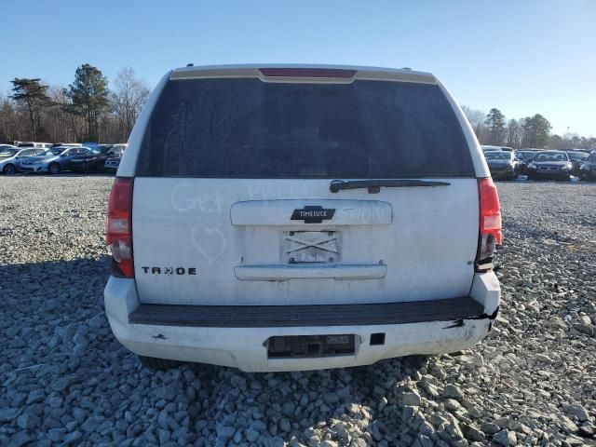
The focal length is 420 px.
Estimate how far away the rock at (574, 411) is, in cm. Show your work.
Edge pixels: (563, 403), (589, 419)
Actual span ≈ 19.4 cm
Span in the image = √((589 - 563)² + (419 - 403)²) = 31 px
Depth = focal length × actual span / span in the image = 420 × 19.4 / 31 = 262.8 cm
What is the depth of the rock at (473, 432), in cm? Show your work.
Edge pixels: (461, 428), (485, 438)
Actual span ≈ 14.8 cm
Span in the image = √((485 - 461)² + (438 - 428)²) = 26 px
Depth = focal length × actual span / span in the image = 420 × 14.8 / 26 = 239.1 cm
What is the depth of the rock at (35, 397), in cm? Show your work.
Edge pixels: (26, 399), (44, 395)
Actual span ≈ 12.0 cm
Span in the image = √((44 - 26)² + (399 - 395)²) = 18 px
Depth = focal length × actual span / span in the image = 420 × 12.0 / 18 = 280.0 cm
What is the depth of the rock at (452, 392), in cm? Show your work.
Edge pixels: (442, 393), (463, 393)
Actual span ≈ 13.5 cm
Span in the image = 463 - 442 = 21 px
Depth = focal length × actual span / span in the image = 420 × 13.5 / 21 = 270.0 cm
